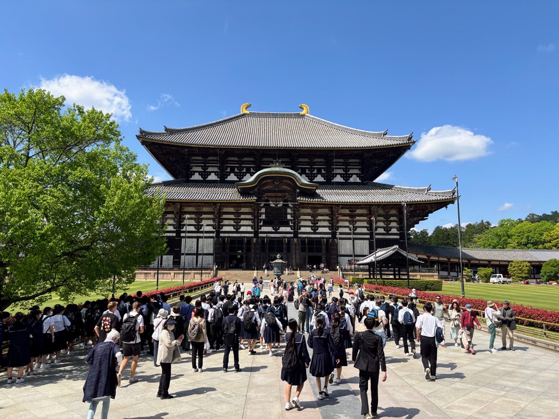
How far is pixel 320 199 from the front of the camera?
39.1 m

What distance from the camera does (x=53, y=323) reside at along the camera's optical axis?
9828mm

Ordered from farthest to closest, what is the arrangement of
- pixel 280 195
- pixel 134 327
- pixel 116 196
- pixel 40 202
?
pixel 280 195, pixel 116 196, pixel 40 202, pixel 134 327

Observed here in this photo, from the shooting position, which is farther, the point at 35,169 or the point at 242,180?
the point at 242,180

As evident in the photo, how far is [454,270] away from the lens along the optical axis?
46.0 m

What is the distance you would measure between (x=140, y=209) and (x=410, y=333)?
11.5m

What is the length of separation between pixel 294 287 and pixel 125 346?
21.8m

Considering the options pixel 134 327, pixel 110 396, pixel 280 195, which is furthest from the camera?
pixel 280 195

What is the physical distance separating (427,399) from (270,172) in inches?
1329

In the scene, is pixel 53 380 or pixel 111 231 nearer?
pixel 53 380

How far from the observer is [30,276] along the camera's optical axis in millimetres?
9469

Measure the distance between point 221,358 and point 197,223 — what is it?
102ft

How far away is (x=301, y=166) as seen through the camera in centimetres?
4619

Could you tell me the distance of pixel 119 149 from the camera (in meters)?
18.6

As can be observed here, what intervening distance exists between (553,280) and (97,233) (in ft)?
176

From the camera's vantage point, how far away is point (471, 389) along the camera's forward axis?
7.79 meters

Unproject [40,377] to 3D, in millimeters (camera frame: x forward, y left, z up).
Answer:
(8984, 6461, -4541)

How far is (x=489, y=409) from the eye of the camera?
6648 millimetres

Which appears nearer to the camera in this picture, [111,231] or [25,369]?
[25,369]

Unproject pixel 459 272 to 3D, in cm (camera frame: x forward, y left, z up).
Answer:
(4584, -2483, -870)

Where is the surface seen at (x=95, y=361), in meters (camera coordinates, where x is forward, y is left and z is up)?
(5.64, 3.12, -2.58)

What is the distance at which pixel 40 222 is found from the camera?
9680 mm

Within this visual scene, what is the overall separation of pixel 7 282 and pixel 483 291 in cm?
3247
